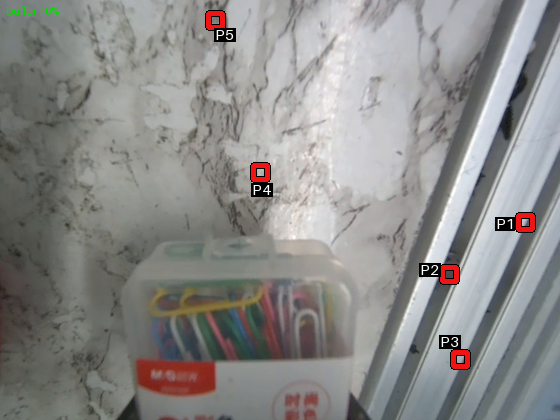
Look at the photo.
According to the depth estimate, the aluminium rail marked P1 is 5.8 inches from the camera.
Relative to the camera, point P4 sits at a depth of 4.4 inches.
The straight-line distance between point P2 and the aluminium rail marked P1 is 1.4 inches.
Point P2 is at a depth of 5.8 inches.
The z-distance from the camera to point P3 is 6.4 inches.
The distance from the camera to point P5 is 3.7 inches.
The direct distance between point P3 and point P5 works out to 6.5 inches.
